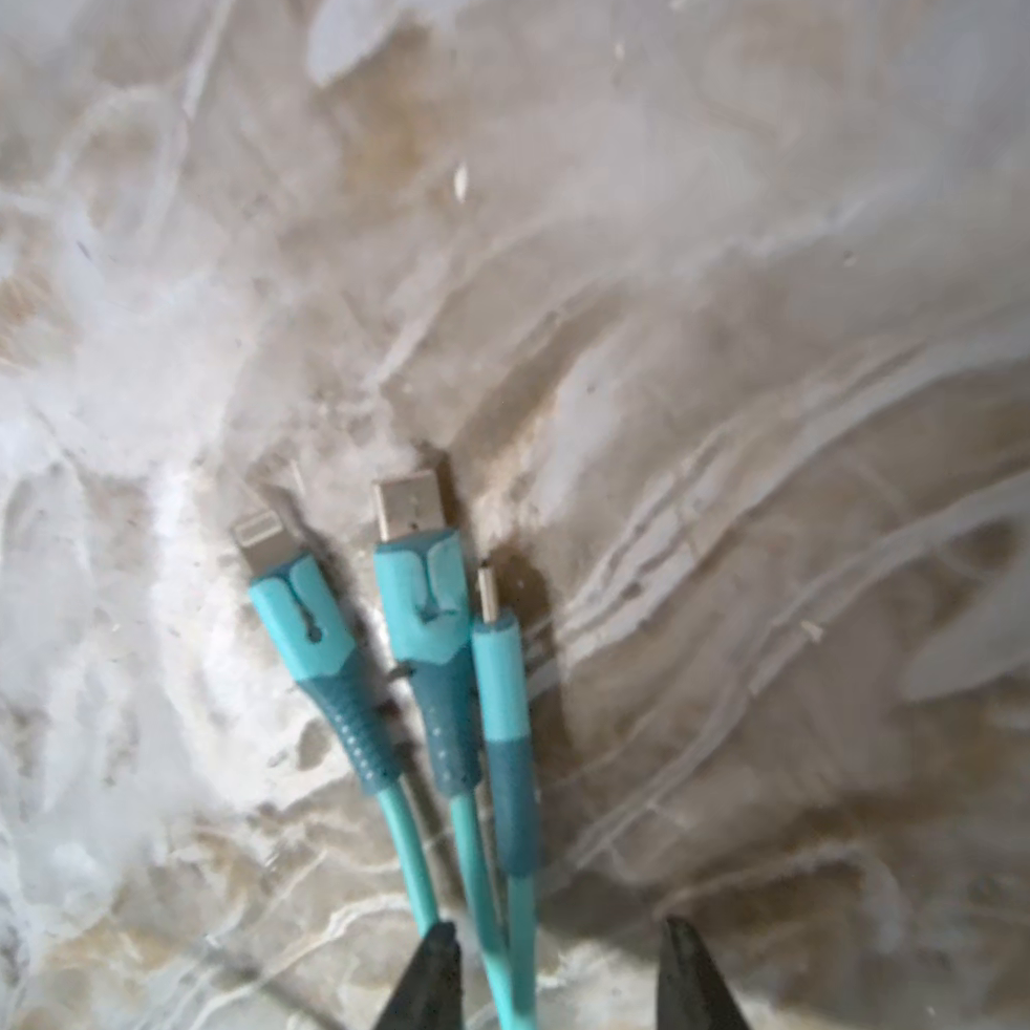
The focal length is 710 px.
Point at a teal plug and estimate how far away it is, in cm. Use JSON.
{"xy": [417, 563], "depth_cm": 8.5}
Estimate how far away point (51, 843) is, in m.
0.13
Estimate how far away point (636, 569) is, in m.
0.09
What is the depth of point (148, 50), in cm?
8.2
